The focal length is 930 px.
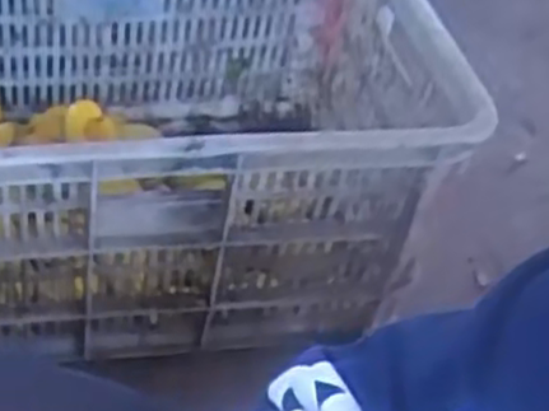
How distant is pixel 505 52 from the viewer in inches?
51.95

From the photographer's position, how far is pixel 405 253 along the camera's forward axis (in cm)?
82.2

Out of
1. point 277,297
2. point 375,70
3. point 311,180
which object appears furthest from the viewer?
point 375,70

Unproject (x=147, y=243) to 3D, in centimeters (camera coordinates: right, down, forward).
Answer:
(-10.2, 3.1, 73.8)

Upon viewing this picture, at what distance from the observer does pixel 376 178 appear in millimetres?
753

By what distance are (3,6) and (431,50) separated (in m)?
0.404

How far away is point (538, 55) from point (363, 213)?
2.178ft

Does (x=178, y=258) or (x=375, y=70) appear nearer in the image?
(x=178, y=258)

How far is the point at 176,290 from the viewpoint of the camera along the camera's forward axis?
822 mm

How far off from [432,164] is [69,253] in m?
0.290

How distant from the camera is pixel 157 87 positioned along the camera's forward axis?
99.9 centimetres

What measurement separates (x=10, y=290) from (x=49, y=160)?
0.165m

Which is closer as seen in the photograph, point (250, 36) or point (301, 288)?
point (301, 288)

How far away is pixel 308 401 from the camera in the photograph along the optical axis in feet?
1.013

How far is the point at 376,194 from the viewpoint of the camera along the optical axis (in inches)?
30.17

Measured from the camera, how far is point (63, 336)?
809 mm

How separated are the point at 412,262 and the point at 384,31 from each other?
22.0 cm

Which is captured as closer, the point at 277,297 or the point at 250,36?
the point at 277,297

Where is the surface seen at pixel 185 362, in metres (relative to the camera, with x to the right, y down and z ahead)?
(-0.082, 0.144, 0.846)

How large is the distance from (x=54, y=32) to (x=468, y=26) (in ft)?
2.078

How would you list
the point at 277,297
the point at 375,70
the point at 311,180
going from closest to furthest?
the point at 311,180 → the point at 277,297 → the point at 375,70

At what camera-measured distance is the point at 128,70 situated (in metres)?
0.974

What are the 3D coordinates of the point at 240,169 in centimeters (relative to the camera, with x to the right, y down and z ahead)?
(-2.7, -2.6, 70.0)
